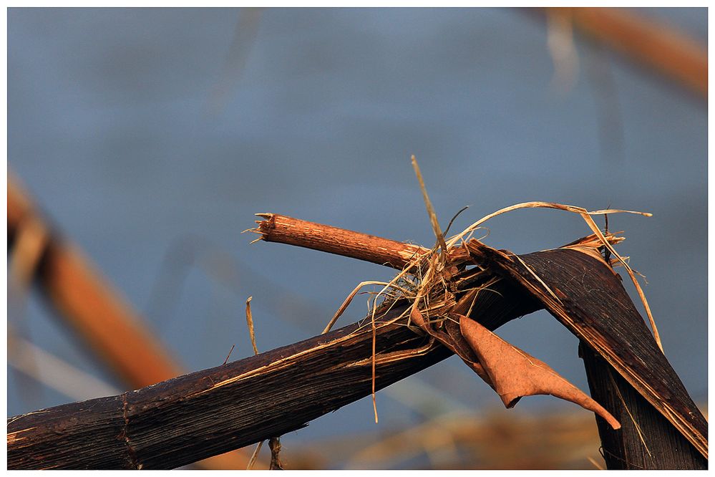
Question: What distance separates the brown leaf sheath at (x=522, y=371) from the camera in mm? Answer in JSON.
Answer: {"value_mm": 363}

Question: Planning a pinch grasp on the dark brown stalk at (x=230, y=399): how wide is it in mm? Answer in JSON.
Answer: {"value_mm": 29}

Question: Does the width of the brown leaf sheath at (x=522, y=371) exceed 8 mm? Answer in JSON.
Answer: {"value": true}

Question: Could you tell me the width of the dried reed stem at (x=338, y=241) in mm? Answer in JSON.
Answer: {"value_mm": 10}

